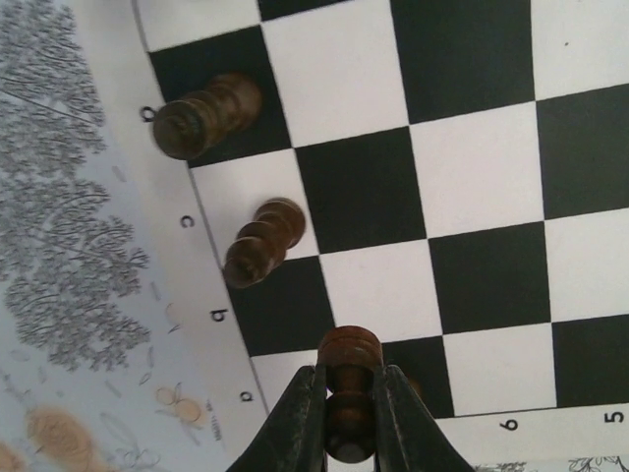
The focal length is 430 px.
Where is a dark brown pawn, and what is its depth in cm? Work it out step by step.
Position in the image: (270, 233)
Opposite edges: (243, 228), (282, 260)
Size in the image = √((282 - 243)² + (260 - 228)²) = 50 px
Physical size ≈ 1.4 cm
Depth = focal length × physical size / size in the image = 430 × 1.4 / 50 = 12.0 cm
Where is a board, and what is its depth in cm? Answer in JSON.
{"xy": [505, 145], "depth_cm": 12.9}
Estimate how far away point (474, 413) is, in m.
0.16
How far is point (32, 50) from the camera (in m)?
0.14
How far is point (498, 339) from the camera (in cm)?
15.0
